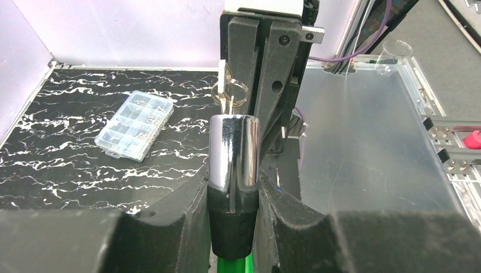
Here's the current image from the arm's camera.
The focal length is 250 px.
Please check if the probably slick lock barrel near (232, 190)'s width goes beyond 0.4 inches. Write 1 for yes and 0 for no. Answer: 1
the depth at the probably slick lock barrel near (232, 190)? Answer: Estimated at 10.2 centimeters.
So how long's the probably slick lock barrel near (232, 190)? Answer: I'd guess 6.4 centimeters.
